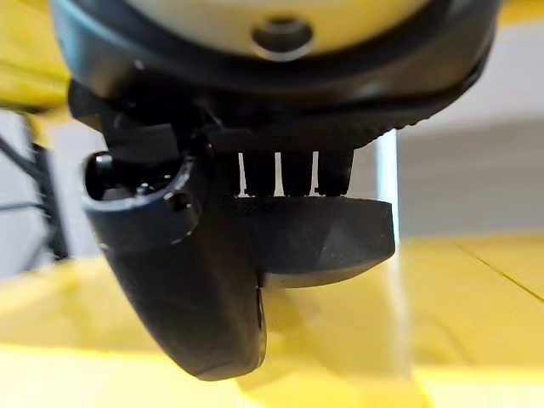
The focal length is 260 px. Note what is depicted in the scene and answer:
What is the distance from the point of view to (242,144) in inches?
2.50

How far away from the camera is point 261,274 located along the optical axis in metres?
0.08

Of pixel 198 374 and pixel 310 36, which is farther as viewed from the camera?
pixel 198 374

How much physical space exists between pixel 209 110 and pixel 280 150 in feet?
0.08

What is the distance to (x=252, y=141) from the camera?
63 millimetres

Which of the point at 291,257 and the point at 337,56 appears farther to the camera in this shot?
the point at 291,257

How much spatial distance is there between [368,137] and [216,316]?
60mm

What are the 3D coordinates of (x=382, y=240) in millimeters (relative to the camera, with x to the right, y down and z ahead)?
(41, 10, 96)

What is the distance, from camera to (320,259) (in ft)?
0.27

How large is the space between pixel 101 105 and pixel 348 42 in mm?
50

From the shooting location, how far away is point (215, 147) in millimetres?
64

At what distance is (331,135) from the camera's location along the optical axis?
6.4 cm

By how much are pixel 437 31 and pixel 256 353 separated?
0.09m

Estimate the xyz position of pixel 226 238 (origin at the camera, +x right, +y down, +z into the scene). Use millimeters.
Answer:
(-11, 6, 63)

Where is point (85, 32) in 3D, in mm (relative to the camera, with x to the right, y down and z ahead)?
(-31, -30, 42)

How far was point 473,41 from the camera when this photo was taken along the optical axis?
46 mm

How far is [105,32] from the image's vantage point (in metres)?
0.04

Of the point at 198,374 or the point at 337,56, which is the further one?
the point at 198,374

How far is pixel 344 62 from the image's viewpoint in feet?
0.15

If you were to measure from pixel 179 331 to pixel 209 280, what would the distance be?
1.6 centimetres
